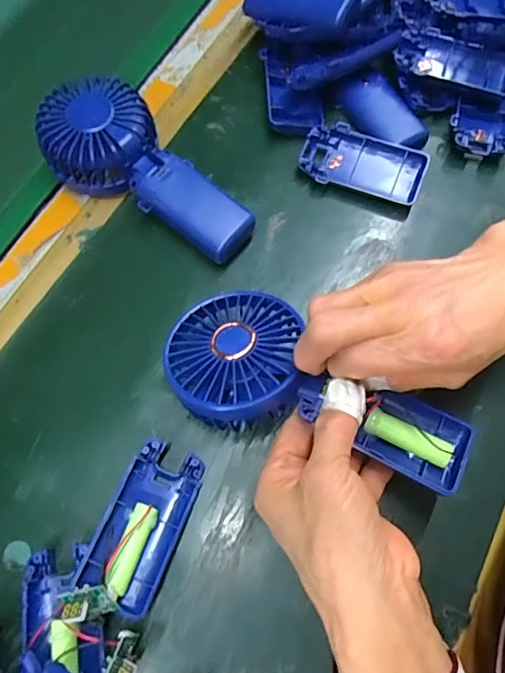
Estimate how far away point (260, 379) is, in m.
0.261
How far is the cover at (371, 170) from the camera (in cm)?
37.2
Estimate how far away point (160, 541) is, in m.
0.268
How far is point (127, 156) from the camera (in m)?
0.328
